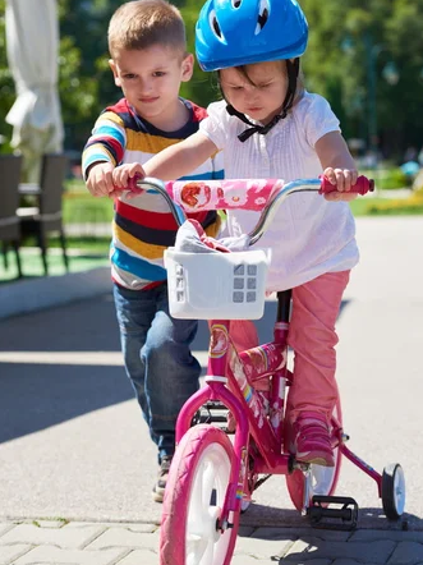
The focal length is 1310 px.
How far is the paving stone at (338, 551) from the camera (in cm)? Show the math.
Edges: (290, 551), (392, 551)
Actual size ≈ 29.2 cm
Size in pixels = 392 - 290 = 102 px
Distance from the camera = focal length · actual size / size in pixels = 1310 · 29.2 / 102 = 375.0 cm
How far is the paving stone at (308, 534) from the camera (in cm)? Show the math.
Edges: (249, 532), (353, 536)
Actual size ≈ 31.5 cm
Size in pixels = √((353 - 249)² + (536 - 532)²) = 104 px
Distance from the camera = focal length · actual size / size in pixels = 1310 · 31.5 / 104 = 396.8 cm
